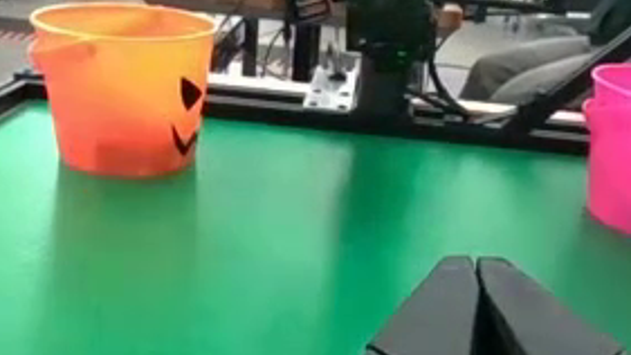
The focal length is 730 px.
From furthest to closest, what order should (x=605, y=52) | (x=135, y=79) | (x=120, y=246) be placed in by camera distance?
(x=605, y=52) → (x=135, y=79) → (x=120, y=246)

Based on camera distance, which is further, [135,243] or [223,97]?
[223,97]

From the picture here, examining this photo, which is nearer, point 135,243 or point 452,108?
point 135,243

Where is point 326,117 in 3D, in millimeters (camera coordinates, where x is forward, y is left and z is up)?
(754, -14, 61)

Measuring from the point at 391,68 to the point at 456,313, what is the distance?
670mm

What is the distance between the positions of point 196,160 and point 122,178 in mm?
71

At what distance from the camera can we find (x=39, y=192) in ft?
1.870

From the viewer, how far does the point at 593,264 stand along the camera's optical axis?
20.07 inches

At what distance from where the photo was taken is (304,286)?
0.462 m

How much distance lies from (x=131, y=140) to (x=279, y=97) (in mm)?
251

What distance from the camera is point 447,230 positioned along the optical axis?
550mm

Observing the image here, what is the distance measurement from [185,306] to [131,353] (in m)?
0.050

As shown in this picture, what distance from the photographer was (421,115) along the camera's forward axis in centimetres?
77.0

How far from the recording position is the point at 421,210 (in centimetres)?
57.9

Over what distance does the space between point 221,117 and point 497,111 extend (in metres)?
0.308

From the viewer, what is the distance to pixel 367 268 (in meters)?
0.487

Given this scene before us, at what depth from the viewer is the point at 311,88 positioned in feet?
2.693

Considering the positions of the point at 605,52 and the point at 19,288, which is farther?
the point at 605,52

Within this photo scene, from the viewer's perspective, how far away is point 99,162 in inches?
23.75

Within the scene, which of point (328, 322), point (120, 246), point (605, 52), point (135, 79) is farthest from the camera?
point (605, 52)

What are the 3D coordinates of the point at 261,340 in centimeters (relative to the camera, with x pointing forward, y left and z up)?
(40.5, 2.8, -8.9)

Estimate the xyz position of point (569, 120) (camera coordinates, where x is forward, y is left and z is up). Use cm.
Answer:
(76.7, -27.8, 6.3)

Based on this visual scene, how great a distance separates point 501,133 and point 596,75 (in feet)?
0.554
